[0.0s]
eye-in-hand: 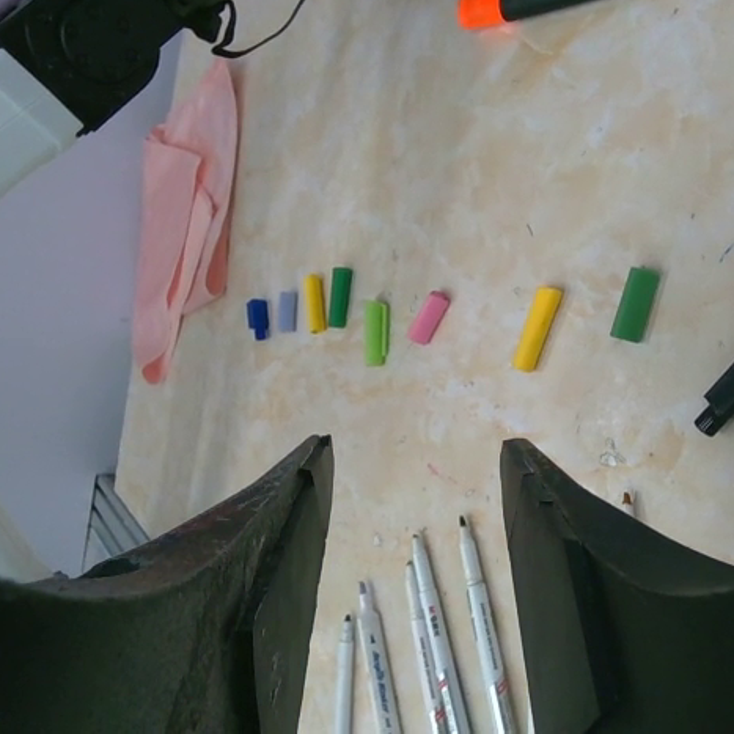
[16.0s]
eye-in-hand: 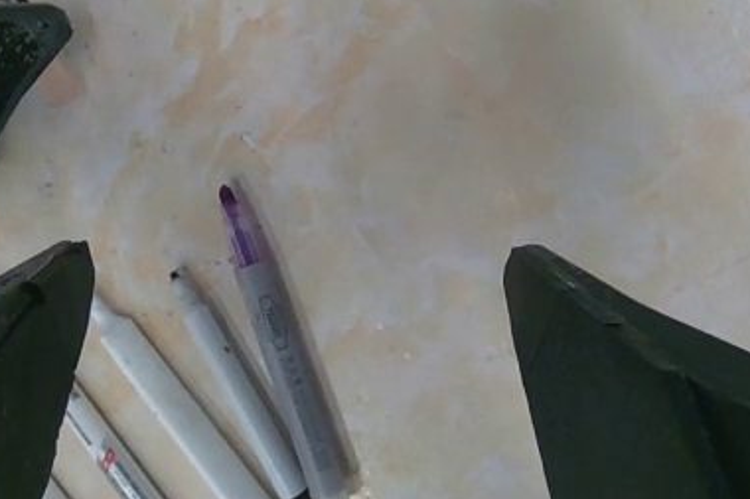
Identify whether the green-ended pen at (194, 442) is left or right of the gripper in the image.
left
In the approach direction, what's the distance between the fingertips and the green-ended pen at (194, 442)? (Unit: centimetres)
approx. 1.2 cm
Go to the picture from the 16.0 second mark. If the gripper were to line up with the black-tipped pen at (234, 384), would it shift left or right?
left
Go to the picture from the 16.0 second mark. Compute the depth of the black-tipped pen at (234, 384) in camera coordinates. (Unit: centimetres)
approx. 24.7 cm
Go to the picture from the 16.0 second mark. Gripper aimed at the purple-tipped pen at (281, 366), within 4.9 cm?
no
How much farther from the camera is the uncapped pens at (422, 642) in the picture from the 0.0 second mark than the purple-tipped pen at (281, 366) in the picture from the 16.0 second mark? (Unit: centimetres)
9.7 cm
